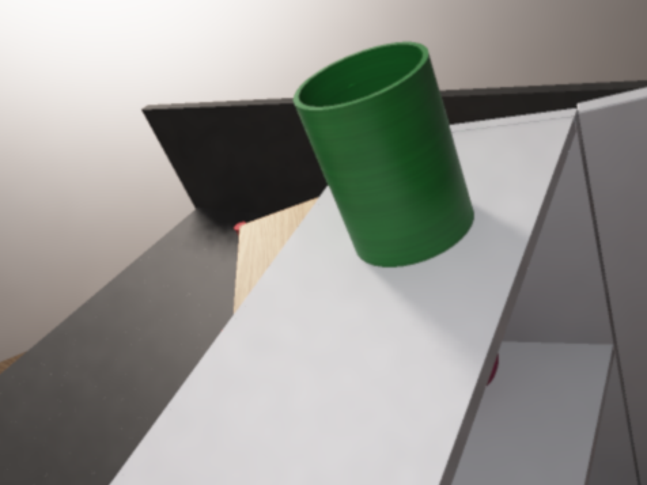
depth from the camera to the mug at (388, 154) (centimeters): 36.7
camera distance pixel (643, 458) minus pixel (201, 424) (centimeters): 29.9
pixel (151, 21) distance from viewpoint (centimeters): 259.5
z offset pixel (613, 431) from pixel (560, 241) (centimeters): 10.0
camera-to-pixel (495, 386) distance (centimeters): 58.5
